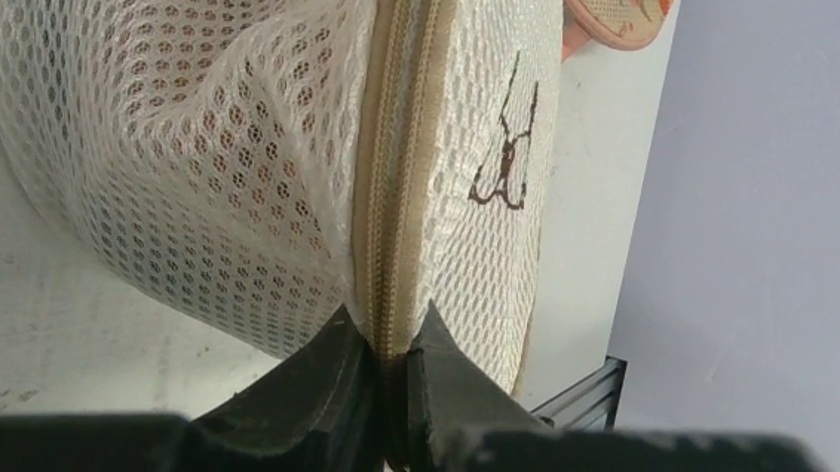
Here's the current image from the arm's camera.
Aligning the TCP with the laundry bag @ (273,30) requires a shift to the left.
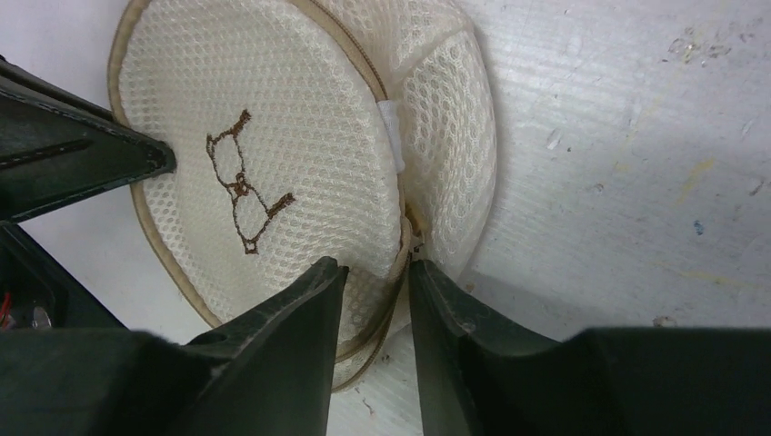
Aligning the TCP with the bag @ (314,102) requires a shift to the left.
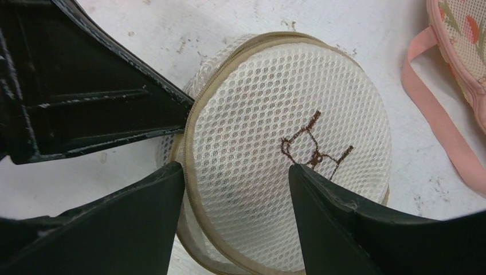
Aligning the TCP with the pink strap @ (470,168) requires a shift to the right.
